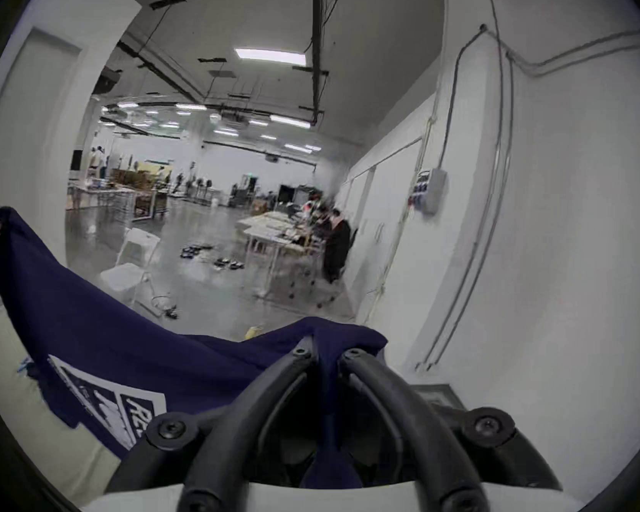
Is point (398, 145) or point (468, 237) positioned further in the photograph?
point (398, 145)

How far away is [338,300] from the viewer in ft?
10.70

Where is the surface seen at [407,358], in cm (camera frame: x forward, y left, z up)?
(146.6, -65.5, -79.1)

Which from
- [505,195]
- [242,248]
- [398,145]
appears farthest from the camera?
[242,248]

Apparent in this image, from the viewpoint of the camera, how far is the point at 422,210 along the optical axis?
1.67 m

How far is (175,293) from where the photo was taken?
2.08 metres

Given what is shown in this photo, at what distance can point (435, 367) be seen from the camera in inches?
59.09

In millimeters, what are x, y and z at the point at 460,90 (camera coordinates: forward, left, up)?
(1294, -1257, 1480)

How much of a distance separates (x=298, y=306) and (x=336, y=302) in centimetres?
64.1

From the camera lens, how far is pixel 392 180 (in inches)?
107.45

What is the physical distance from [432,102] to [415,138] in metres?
0.51

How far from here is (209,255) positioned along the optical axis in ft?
11.12

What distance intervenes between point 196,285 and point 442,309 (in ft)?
8.54

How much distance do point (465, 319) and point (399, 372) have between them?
65.6 centimetres

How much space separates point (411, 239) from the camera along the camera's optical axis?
1910 mm

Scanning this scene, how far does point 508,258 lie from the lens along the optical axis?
4.007 feet

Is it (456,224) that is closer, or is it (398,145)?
(456,224)

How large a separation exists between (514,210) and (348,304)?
2.50 m

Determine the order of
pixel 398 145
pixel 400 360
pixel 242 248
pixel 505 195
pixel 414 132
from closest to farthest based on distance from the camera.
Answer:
pixel 505 195 < pixel 400 360 < pixel 414 132 < pixel 398 145 < pixel 242 248

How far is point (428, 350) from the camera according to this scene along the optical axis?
1454 mm

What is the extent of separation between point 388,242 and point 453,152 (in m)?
1.25

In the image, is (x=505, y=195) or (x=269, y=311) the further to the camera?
(x=269, y=311)

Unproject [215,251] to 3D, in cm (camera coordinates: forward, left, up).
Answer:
(367.8, 189.9, 7.0)
